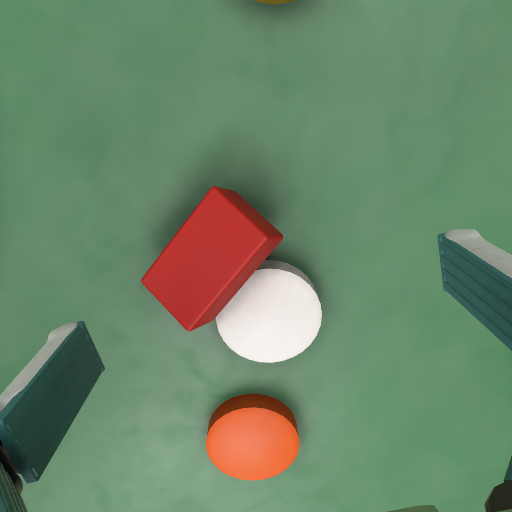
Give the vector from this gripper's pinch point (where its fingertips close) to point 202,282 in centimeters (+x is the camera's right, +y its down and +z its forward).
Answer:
(-2.8, -0.7, 3.2)

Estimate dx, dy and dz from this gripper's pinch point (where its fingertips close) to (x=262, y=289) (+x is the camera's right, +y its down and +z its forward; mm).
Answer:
(1, -1, 57)

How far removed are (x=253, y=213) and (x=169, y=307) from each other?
0.06 m

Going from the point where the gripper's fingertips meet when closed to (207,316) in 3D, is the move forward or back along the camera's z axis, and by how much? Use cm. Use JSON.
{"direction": "forward", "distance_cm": 4.2}

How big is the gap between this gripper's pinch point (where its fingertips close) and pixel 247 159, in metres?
0.09

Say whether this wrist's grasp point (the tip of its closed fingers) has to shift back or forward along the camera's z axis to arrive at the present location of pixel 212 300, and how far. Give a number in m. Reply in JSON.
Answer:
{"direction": "forward", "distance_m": 0.031}

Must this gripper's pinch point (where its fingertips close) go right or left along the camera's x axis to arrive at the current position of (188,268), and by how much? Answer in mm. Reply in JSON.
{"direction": "left", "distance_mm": 35}

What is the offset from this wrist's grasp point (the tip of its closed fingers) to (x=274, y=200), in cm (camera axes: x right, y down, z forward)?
(0.8, -5.0, 5.6)

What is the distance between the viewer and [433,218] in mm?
232

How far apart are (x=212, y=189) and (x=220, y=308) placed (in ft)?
0.21

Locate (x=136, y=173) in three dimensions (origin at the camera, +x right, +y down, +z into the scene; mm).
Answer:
(-63, -44, 222)

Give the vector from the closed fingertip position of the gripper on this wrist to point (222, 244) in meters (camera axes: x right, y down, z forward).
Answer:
(-0.018, -0.025, 0.027)

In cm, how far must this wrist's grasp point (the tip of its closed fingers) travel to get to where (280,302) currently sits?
6.1

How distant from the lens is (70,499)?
0.30 m

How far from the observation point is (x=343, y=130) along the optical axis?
0.21m

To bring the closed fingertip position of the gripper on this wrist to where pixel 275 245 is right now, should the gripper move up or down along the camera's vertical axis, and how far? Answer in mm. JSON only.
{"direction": "up", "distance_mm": 25}

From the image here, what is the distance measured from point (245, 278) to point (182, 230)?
40 millimetres

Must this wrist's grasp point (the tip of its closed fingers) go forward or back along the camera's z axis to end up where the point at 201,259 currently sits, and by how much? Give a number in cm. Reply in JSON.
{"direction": "forward", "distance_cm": 3.1}

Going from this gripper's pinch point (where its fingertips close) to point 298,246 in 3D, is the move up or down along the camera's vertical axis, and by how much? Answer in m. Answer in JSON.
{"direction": "up", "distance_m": 0.025}

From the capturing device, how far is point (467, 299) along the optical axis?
0.15 metres
